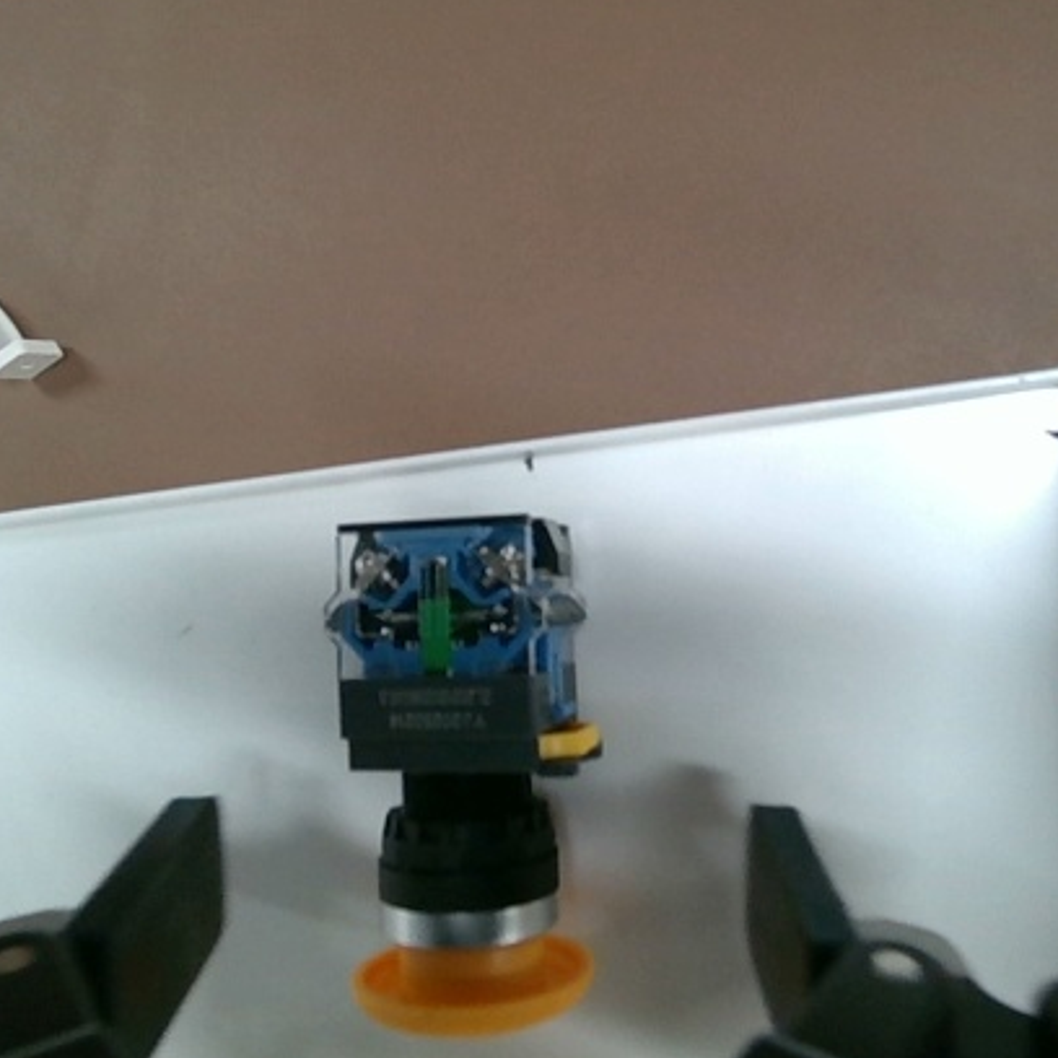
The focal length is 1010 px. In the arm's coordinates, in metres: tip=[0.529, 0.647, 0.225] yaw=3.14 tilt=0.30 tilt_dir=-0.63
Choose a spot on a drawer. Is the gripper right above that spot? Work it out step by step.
Drawer: at (965, 698)
Going straight down, the gripper lands at: (492, 833)
Error right in the picture ≈ 0.076 m
Error up in the picture ≈ 0.020 m
Picture right, in the arm's axes = (cos(yaw), sin(yaw)) = (cos(3.14), sin(3.14)) = (-1.000, 0.002)
Picture up, in the arm's axes = (-sin(yaw), cos(yaw)) = (-0.002, -1.000)
Move = error right × picture right + error up × picture up = 0.076 × (-1.000, 0.002) + 0.020 × (-0.002, -1.000) = (-0.076, -0.020) m
New position = tip + move = (0.529, 0.647) + (-0.076, -0.020) = (0.453, 0.627) m
Distance to move = √((-0.076)² + (-0.020)²) = 0.079 m
Lined up (within 0.02 m)? 0.079 ≥ 0.02, so no
